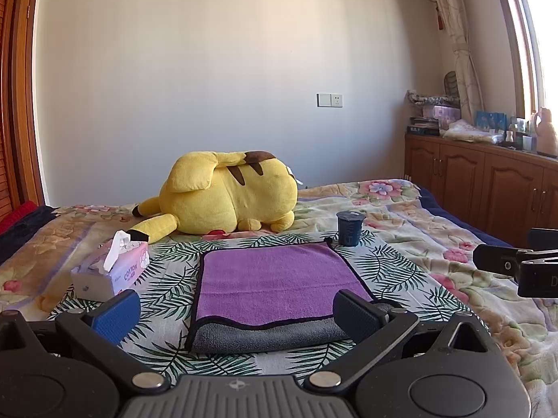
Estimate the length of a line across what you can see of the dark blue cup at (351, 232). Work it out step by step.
Physical size ~ 7.7 cm
Endpoints: (351, 211), (351, 246)
Size in the image = 246 - 211 = 35 px
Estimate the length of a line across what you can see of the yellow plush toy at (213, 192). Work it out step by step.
Physical size ~ 21.2 cm
Endpoints: (210, 151), (216, 229)
Size in the image = sqrt((216 - 210)**2 + (229 - 151)**2) = 78 px
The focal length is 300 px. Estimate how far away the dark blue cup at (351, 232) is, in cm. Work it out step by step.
Distance from the camera = focal length * physical size / size in the image = 300 * 7.7 / 35 = 66.0 cm
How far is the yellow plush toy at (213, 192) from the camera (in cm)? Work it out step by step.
Distance from the camera = focal length * physical size / size in the image = 300 * 21.2 / 78 = 81.5 cm
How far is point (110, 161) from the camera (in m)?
1.70
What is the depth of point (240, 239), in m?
0.71
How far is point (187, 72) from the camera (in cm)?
157.6
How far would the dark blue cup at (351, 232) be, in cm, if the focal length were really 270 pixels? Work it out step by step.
Distance from the camera = focal length * physical size / size in the image = 270 * 7.7 / 35 = 59.4 cm
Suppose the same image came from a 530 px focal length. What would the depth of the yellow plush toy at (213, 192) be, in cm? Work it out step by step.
Distance from the camera = focal length * physical size / size in the image = 530 * 21.2 / 78 = 144.1 cm
